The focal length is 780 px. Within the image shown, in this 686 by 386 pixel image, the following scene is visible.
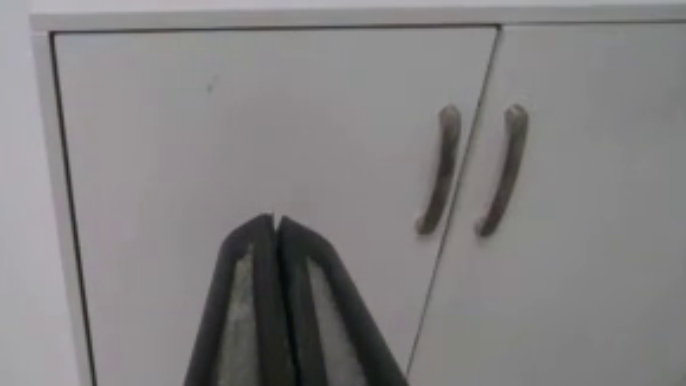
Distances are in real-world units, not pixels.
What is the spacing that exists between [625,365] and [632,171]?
0.19 m

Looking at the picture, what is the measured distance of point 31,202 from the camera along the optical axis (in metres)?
0.72

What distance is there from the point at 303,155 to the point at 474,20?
0.11 metres

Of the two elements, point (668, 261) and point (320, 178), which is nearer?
point (320, 178)

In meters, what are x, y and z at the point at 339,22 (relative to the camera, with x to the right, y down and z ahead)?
(-0.004, -0.084, 0.406)

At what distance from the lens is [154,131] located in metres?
0.41

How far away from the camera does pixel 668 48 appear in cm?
46.5

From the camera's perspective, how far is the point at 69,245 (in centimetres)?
43.3

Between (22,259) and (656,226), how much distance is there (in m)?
0.57

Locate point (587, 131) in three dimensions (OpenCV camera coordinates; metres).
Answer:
(0.138, -0.034, 0.486)

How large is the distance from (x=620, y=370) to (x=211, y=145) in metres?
0.39

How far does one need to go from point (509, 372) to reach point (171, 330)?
0.872ft

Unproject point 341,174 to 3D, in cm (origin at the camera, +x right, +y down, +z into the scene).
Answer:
(-0.3, -1.0, 46.1)

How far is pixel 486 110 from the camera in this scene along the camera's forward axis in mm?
461

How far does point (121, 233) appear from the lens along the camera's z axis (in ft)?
1.45

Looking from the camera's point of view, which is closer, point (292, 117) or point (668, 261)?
point (292, 117)

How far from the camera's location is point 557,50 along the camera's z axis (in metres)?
0.45

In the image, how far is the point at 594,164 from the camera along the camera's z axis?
0.50 meters

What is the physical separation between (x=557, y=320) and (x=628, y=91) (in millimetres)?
182

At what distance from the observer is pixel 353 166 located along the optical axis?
460mm

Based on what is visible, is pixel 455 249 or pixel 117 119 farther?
pixel 455 249
